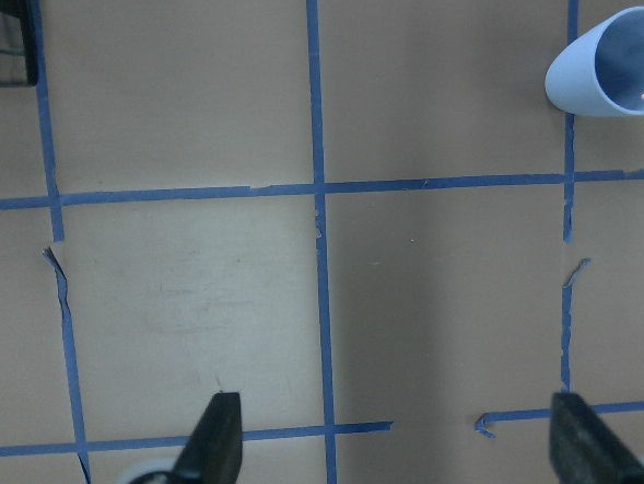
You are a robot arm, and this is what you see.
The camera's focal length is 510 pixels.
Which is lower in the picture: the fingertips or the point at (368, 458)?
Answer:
In the picture, the point at (368, 458) appears lower than the fingertips.
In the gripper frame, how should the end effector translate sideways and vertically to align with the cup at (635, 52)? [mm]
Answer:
It's 223 mm to the right and 170 mm up in the gripper's frame.
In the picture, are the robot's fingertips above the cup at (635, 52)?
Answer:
No.
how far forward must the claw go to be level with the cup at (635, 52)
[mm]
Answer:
About 287 mm along the axis.
